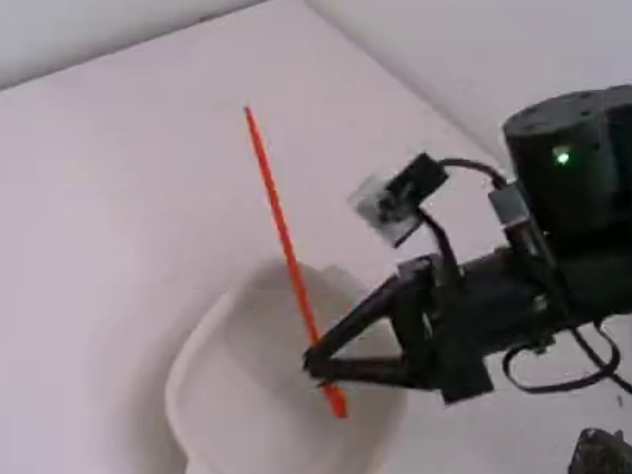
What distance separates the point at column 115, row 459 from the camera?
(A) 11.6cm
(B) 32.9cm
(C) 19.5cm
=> B
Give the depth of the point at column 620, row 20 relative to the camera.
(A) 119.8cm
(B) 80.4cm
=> B
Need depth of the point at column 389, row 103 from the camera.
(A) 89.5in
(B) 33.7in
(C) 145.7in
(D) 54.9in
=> B
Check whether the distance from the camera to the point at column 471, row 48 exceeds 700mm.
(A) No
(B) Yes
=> B
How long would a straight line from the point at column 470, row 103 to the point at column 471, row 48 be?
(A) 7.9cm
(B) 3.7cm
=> A
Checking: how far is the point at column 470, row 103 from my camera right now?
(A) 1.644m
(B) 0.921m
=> B
